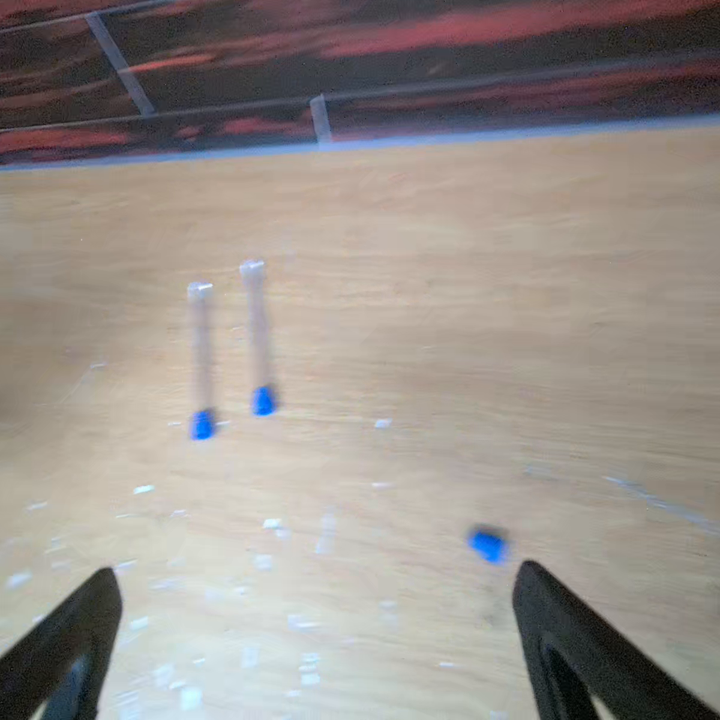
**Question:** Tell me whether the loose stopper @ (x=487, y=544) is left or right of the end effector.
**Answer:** Looks like right.

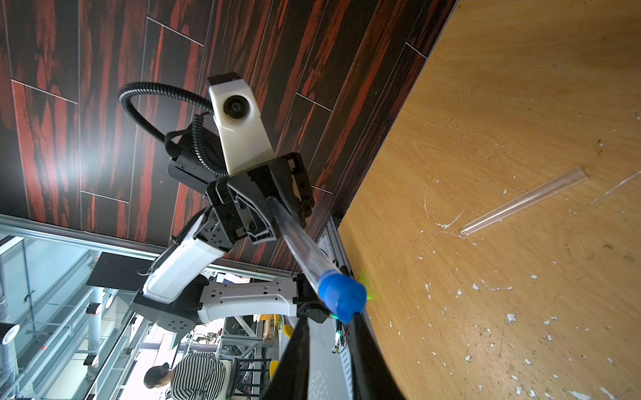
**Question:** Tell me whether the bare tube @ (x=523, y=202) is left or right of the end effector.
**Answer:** Looks like right.

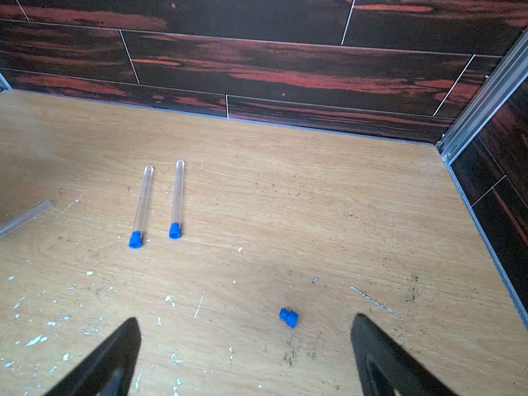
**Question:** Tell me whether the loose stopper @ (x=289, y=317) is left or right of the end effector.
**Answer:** Looks like right.

